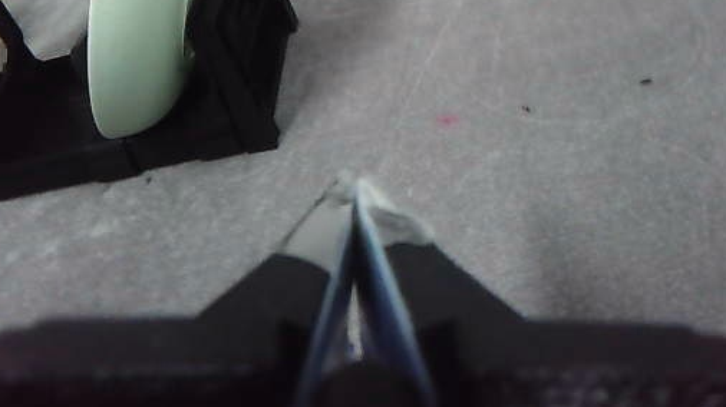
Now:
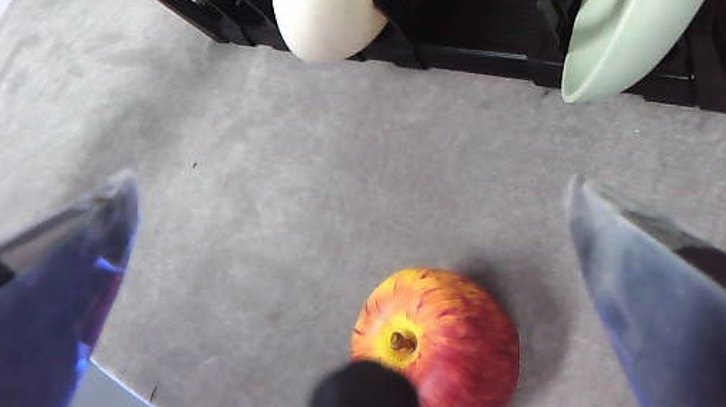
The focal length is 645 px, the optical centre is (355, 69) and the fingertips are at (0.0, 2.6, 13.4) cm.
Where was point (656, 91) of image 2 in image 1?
[210, 150]
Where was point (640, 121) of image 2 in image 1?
[196, 179]
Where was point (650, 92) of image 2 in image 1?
[205, 153]
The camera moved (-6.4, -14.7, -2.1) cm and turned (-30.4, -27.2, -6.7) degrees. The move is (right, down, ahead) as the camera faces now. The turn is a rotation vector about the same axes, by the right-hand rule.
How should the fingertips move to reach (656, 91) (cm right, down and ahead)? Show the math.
Same point in image 1: (210, 150)
Lens distortion: small
Corrected for the turn = (210, 150) rotated by (30.4, 27.2, 6.7) degrees = (544, -215)
Parallax in y = -215 − 91 = -306 px
Pixels from centre = -215 − 69 = -284 px
Depth = (focal length × move down − pixels from centre × move ahead) ÷ parallax = (645 × (-14.7) − (-284) × (-2.1)) ÷ (-306) = (-9481.5 − 596.4) ÷ (-306) = -10077.9 ÷ (-306) = 32.9 cm
Right of the camera = (x − centre x) × depth ÷ focal length = (656 − 355) × 32.9 ÷ 645 = 15.4 cm
Down from the camera = (y − centre y) × depth ÷ focal length = (91 − 69) × 32.9 ÷ 645 = 1.1 cm
From the fingertips = (right, down, depth) − fingertips = (15.4, 1.1, 32.9) − (0.0, 2.6, 13.4) = (15.4, -1.5, 19.5) cm
If I closed now, would that point be between the fingertips? no
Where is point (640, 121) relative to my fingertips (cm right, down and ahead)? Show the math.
Same point in image 1: (196, 179)
Lens distortion: small
Corrected for the turn = (196, 179) rotated by (30.4, 27.2, 6.7) degrees = (525, -183)
Parallax in y = -183 − 121 = -304 px
Pixels from centre = -183 − 69 = -252 px
Depth = (focal length × move down − pixels from centre × move ahead) ÷ parallax = (645 × (-14.7) − (-252) × (-2.1)) ÷ (-304) = (-9481.5 − 529.2) ÷ (-304) = -10010.7 ÷ (-304) = 32.9 cm
Right of the camera = (x − centre x) × depth ÷ focal length = (640 − 355) × 32.9 ÷ 645 = 14.5 cm
Down from the camera = (y − centre y) × depth ÷ focal length = (121 − 69) × 32.9 ÷ 645 = 2.7 cm
From the fingertips = (right, down, depth) − fingertips = (14.5, 2.7, 32.9) − (0.0, 2.6, 13.4) = (14.5, 0.1, 19.5) cm
If I closed now, would that point be between the fingertips? no
